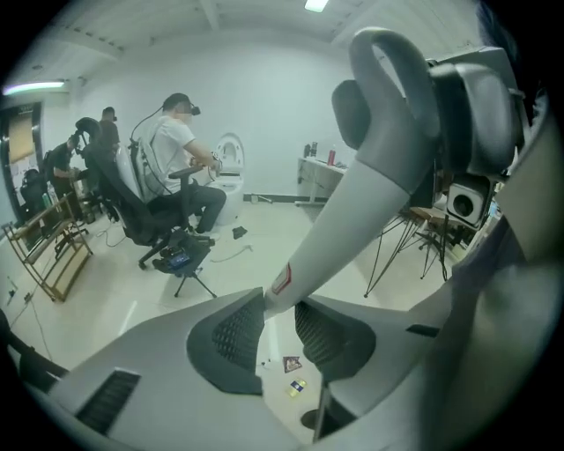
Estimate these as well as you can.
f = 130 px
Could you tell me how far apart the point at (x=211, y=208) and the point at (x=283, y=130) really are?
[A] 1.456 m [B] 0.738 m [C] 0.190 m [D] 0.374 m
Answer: [A] 1.456 m
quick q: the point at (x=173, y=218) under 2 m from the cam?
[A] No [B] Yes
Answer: [B] Yes
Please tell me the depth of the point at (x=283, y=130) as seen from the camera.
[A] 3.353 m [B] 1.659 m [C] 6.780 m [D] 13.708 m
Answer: [B] 1.659 m
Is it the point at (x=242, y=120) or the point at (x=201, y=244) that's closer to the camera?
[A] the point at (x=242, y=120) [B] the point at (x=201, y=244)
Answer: [B] the point at (x=201, y=244)
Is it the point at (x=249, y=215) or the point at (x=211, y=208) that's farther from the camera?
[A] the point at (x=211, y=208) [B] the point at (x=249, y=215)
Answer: [B] the point at (x=249, y=215)
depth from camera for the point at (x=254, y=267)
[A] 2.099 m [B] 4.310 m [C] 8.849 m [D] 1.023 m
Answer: [D] 1.023 m
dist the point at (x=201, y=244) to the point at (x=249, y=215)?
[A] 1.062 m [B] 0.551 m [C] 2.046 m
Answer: [A] 1.062 m
